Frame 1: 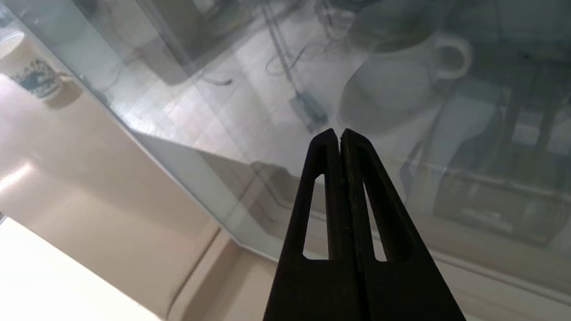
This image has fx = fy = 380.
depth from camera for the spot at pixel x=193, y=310 34.9 cm
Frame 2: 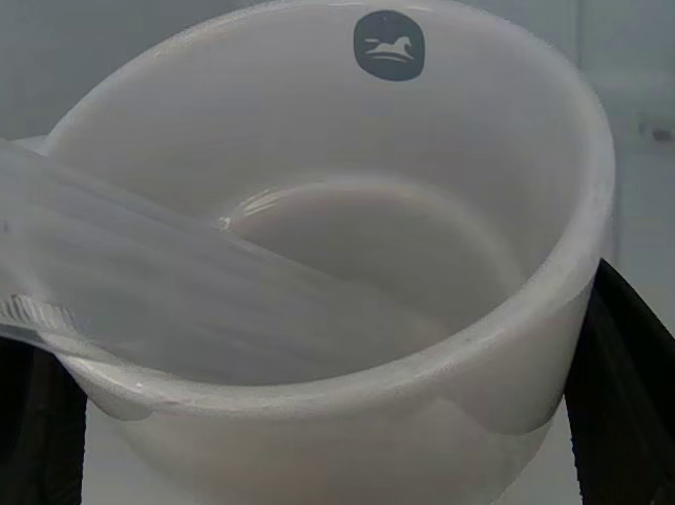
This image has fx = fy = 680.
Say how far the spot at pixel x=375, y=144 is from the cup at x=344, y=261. 2.3 cm
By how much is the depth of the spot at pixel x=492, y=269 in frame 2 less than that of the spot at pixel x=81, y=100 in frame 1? 56.9 cm
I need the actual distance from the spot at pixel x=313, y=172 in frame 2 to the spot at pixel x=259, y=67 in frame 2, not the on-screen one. 2.4 cm
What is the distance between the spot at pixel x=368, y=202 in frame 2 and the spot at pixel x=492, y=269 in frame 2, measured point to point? 2.7 cm
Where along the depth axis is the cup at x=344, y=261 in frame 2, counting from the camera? 13.6 cm
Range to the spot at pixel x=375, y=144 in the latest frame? 13.2 cm
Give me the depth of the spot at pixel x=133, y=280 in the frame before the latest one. 40.5 cm
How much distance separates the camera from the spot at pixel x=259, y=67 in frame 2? 12.2 cm
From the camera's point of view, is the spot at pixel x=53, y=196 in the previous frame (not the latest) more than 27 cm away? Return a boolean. True
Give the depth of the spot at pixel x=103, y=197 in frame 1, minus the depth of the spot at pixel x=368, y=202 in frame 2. 37.1 cm
